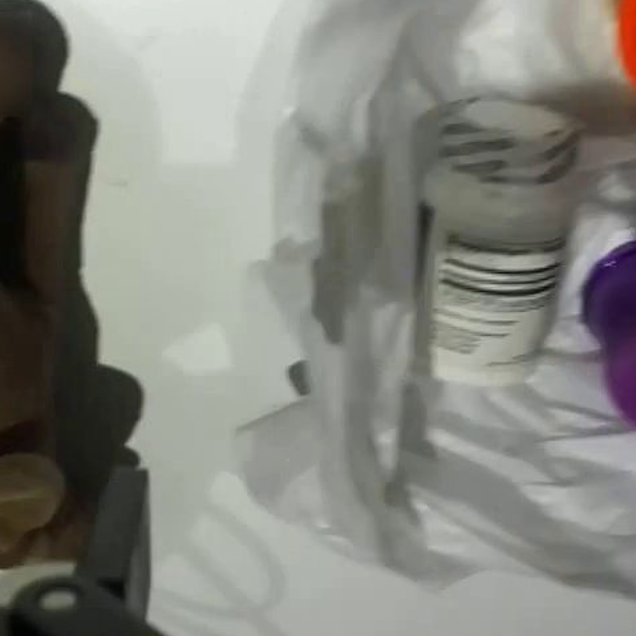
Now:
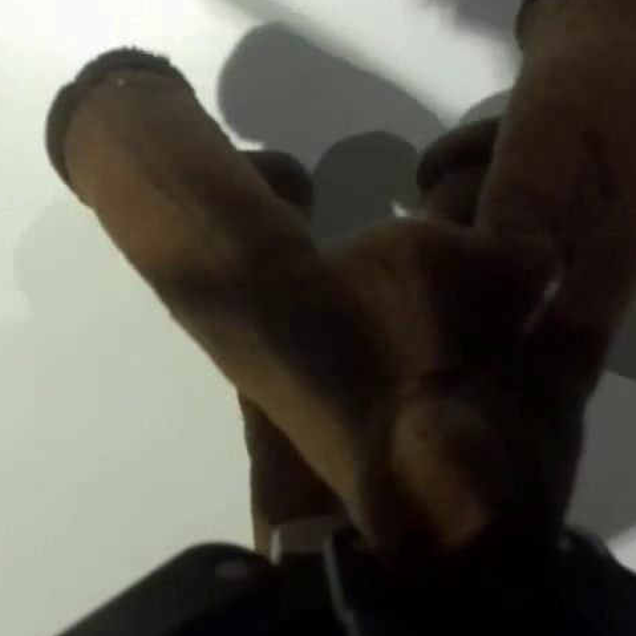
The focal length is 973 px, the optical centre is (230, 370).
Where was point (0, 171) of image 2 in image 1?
out of view
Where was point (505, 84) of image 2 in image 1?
[129, 250]
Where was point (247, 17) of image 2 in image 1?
out of view
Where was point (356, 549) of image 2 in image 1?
on the gripper
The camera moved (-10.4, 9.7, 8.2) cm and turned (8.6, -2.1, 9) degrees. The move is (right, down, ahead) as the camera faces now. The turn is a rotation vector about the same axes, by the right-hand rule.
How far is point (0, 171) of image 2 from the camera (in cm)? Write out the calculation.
In image 1: out of view, so can't triangulate
Depth ≈ 30.2 cm
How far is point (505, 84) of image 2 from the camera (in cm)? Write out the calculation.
In image 1: (129, 250)
Lens distortion: small
With the camera's turn undone = (129, 250) rotated by (-8.6, 2.1, -9) degrees = (159, 411)
Shift in x = 159 - 505 = -346 px
Pixels from centre = 159 - 230 = -71 px
Depth = (focal length × move right - pixels from centre × move ahead) / shift = (973 × (-10.4) - (-71) × 8.2) / (-346) = (-10119.2 - (-582.2)) / (-346) = -9537 / (-346) = 27.6 cm
